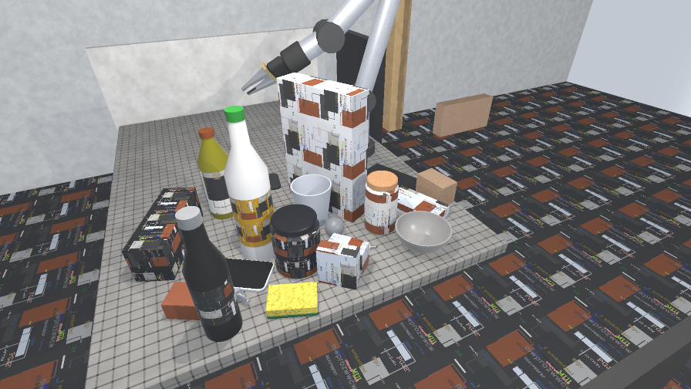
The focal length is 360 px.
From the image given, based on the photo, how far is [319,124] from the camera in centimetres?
72.8

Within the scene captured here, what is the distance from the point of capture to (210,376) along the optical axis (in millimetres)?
1477

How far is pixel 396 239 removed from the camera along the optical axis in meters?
0.757

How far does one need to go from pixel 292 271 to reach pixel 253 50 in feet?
3.344

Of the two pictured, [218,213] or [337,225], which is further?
[218,213]

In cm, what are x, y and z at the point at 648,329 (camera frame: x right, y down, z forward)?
(138.8, 61.7, 163.4)

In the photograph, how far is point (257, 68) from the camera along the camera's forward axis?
1.396m

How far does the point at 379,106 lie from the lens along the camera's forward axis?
2560 millimetres

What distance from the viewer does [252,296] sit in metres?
0.635

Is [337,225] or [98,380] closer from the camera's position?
[98,380]

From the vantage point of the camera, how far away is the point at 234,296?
1.790ft

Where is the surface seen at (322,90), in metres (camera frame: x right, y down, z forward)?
(-0.043, -0.198, 0.681)

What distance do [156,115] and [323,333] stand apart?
1.152 m

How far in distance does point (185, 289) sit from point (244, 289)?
98mm

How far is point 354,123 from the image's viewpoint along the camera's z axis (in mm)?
677

